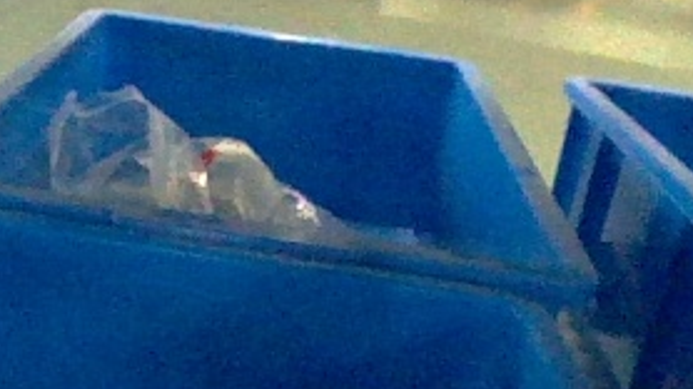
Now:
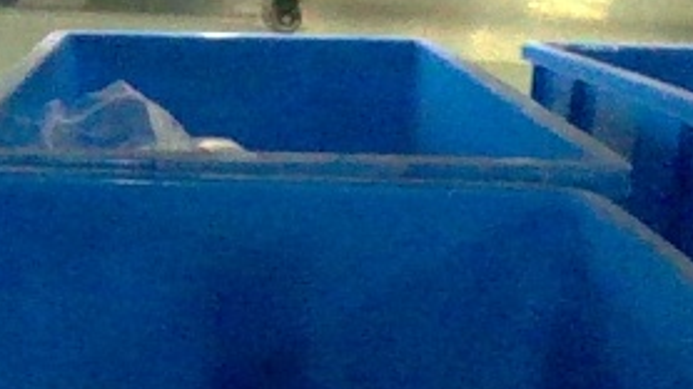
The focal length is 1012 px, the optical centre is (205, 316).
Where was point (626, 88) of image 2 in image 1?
[648, 162]
